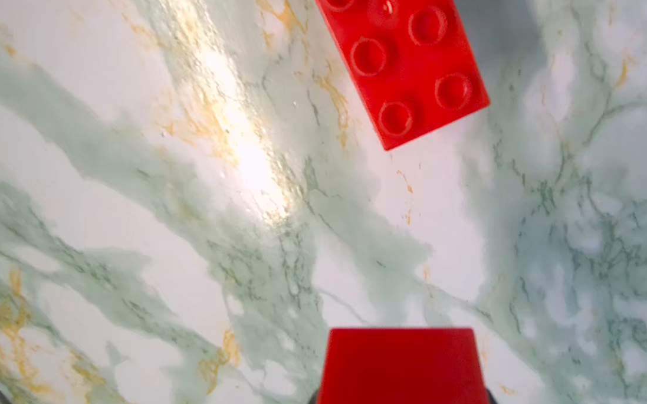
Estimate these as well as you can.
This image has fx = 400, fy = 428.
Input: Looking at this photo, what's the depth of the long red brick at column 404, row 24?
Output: approximately 9.2 cm
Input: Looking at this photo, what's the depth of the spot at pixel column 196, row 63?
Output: approximately 15.1 cm
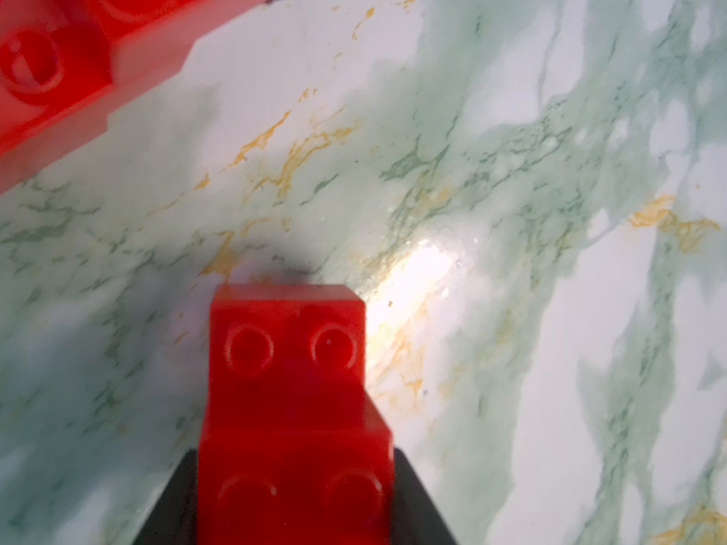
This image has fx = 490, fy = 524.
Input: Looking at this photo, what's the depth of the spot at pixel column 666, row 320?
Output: approximately 18.6 cm
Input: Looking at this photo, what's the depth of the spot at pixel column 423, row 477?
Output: approximately 14.9 cm
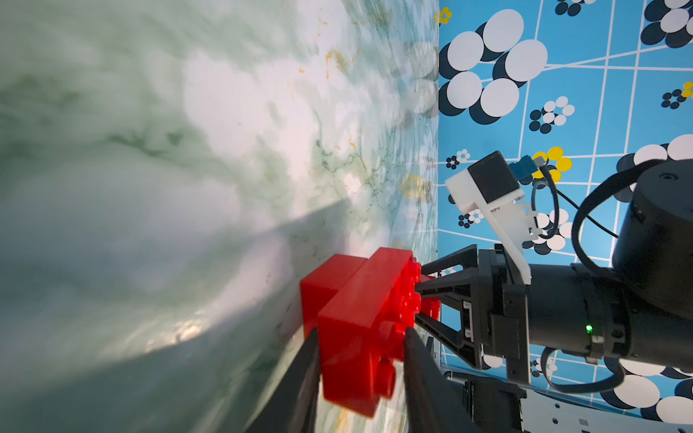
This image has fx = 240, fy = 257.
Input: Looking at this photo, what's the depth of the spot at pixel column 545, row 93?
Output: approximately 52.6 cm
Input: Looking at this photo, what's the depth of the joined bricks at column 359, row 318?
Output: approximately 8.0 cm
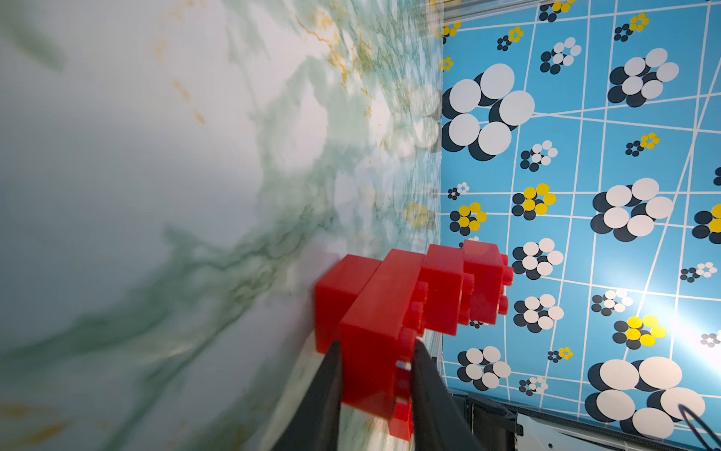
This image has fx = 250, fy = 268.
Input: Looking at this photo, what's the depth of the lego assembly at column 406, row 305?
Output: approximately 9.5 cm
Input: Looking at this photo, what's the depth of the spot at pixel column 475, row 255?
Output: approximately 13.7 cm
